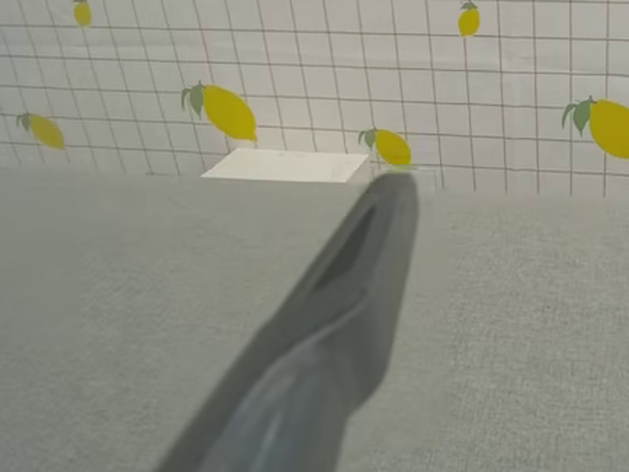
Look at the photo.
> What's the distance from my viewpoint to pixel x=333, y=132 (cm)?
110.6 centimeters
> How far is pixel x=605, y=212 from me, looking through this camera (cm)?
45.0 centimeters
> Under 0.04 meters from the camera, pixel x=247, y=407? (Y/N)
N
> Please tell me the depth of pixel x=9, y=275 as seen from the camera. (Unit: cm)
50.3 centimeters
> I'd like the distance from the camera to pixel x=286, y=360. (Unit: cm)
8.3 centimeters
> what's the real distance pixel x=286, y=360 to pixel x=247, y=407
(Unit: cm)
0.7 centimeters
